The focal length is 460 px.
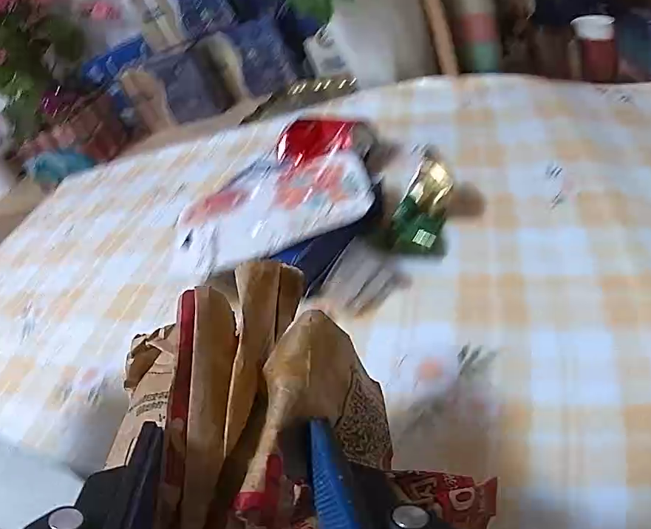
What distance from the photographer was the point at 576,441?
0.659 ft

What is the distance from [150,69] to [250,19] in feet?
0.776

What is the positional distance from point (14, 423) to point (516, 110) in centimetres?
63.0

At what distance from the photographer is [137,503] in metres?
0.072

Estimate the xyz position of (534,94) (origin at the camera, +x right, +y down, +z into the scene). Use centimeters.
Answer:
(27.9, -22.3, 52.1)

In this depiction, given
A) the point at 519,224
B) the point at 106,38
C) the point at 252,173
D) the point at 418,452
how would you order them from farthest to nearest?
the point at 106,38 → the point at 252,173 → the point at 519,224 → the point at 418,452

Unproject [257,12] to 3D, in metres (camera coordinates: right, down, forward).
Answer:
(-0.113, -0.519, 0.827)

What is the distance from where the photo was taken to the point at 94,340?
1.212ft

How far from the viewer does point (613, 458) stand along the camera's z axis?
0.186 m

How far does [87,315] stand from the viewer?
40.6 cm

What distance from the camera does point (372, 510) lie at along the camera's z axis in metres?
0.078

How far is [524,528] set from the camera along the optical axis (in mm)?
175

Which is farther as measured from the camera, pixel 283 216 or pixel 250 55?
pixel 250 55

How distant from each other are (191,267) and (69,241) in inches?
13.37

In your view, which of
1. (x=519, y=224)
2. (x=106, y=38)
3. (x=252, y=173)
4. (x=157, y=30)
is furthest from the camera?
(x=106, y=38)

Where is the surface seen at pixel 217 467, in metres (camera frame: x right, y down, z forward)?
(-0.025, 0.048, 0.099)

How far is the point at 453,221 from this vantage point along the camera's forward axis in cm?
36.7

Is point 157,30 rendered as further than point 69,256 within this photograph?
Yes

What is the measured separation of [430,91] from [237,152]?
0.283 metres

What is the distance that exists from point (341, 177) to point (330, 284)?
0.100 m

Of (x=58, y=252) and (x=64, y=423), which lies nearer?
(x=64, y=423)

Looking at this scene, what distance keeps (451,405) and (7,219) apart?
124.0cm

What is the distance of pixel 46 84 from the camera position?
40.13 inches
